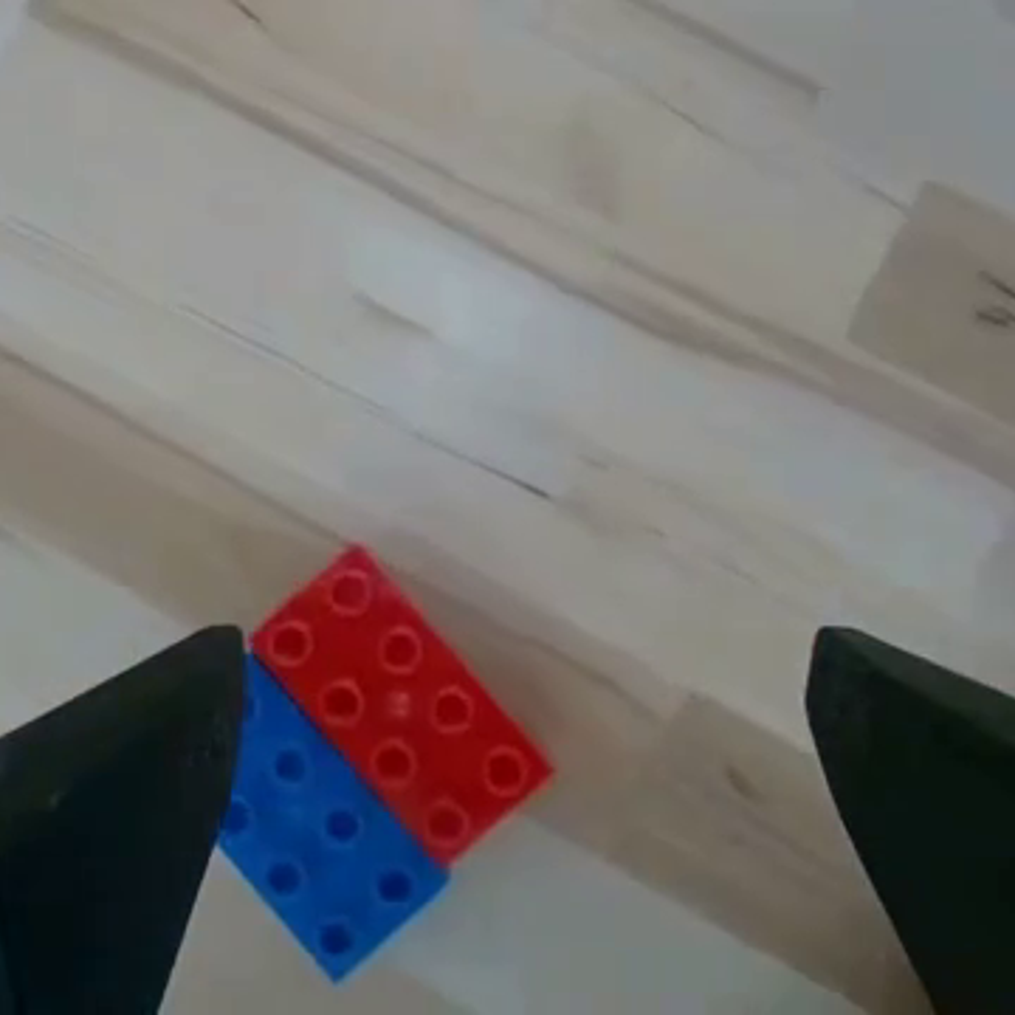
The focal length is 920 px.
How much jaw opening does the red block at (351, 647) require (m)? approximately 0.030 meters
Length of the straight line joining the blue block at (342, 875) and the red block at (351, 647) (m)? approximately 0.046 meters
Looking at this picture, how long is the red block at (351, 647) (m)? approximately 0.062 meters
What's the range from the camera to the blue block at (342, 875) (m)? approximately 0.187 meters
